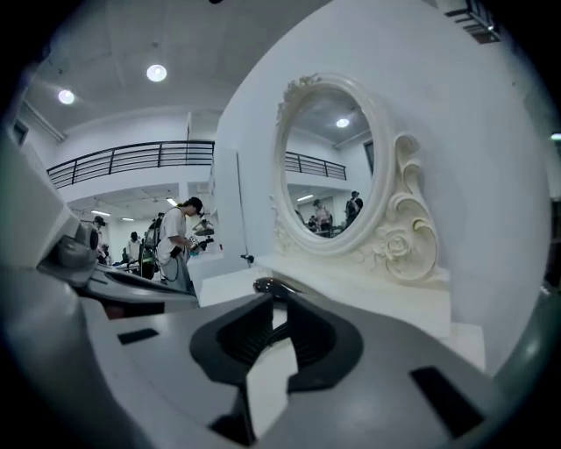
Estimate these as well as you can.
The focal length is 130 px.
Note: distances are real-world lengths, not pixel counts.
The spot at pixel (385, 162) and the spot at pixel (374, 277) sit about 10.9 in from each other.
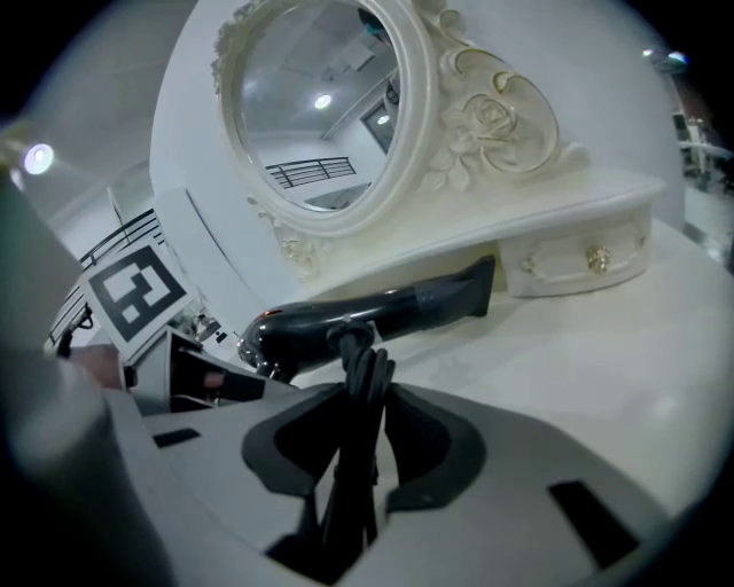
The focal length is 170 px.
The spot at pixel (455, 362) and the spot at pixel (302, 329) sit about 5.7 in from each other.
